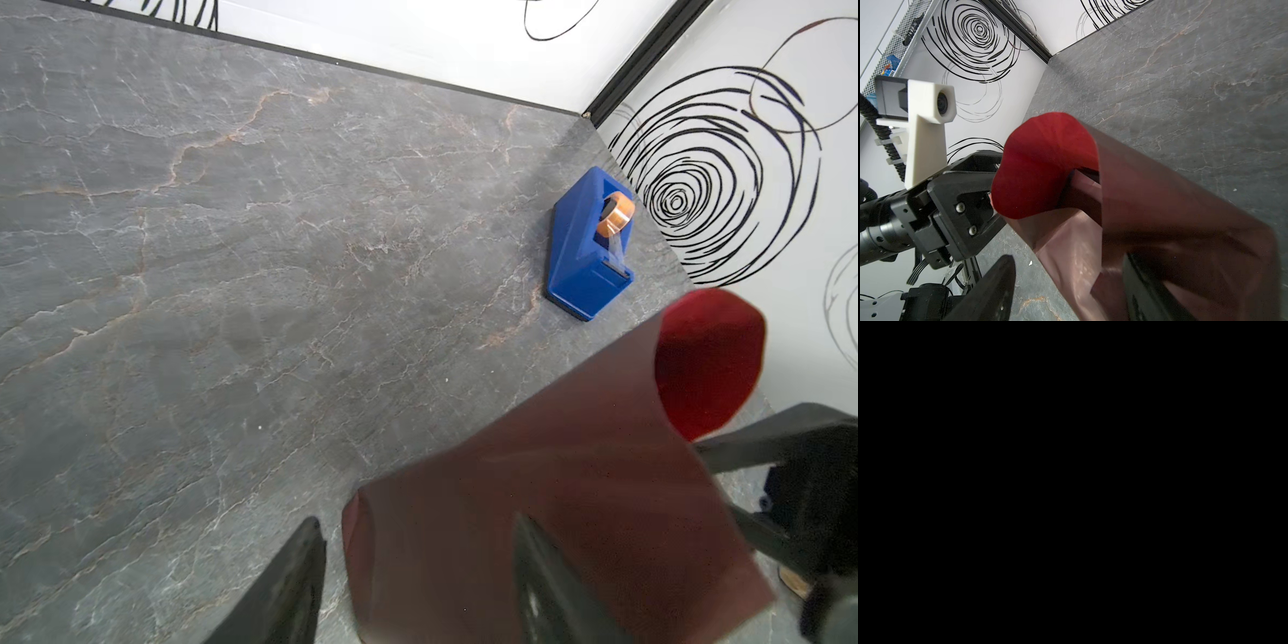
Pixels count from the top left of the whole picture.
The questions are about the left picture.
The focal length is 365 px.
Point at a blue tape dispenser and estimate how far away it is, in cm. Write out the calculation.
Position in the image: (588, 246)
Endpoints: (586, 321), (598, 166)
Span in pixels = sqrt((598 - 586)^2 + (321 - 166)^2) = 155 px
Physical span: about 16.5 cm
Depth = focal length * physical span / span in pixels = 365 * 16.5 / 155 = 38.9 cm
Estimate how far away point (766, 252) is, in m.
0.524
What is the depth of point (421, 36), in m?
0.455
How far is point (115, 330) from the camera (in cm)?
20.9
